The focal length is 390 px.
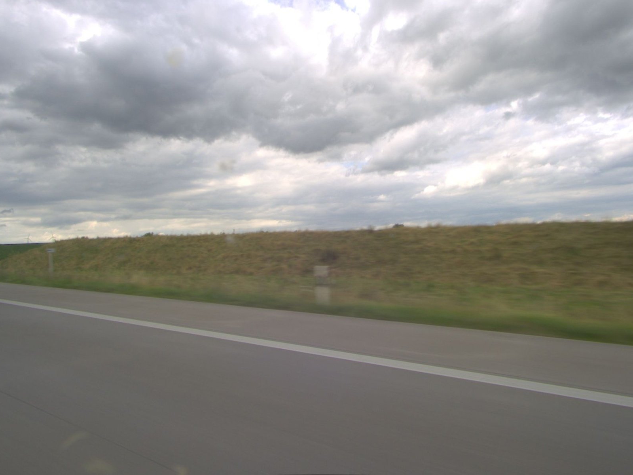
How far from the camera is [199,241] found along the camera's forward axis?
45.0 m

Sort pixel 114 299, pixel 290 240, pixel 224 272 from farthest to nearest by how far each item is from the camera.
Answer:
pixel 290 240, pixel 224 272, pixel 114 299

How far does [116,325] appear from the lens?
25.3ft

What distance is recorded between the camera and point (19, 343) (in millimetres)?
6228

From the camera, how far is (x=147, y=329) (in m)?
7.29

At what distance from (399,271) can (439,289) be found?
246 inches

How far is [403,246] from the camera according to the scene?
30.8 m

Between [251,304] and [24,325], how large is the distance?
473 centimetres

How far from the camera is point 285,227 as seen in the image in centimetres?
3970

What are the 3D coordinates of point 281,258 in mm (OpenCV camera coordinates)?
(-3055, 1773, 34317)

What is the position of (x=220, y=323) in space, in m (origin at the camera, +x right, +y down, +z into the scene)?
(-1.94, 1.67, 7.84)

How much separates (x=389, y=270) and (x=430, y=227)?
255 inches

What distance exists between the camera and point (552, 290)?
20.7 m

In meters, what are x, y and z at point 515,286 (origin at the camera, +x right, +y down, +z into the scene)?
(11.44, 2.70, 22.13)

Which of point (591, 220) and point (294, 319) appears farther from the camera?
point (591, 220)

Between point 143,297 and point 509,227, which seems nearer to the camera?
point 143,297

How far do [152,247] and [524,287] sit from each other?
39871 millimetres

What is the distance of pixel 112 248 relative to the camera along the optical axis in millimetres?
50634

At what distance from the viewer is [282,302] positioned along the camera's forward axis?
32.2ft

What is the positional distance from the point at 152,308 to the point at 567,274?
74.3ft

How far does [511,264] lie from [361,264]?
10449 millimetres

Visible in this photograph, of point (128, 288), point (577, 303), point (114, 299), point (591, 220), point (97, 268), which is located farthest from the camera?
point (97, 268)

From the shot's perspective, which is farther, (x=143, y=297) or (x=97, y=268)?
(x=97, y=268)
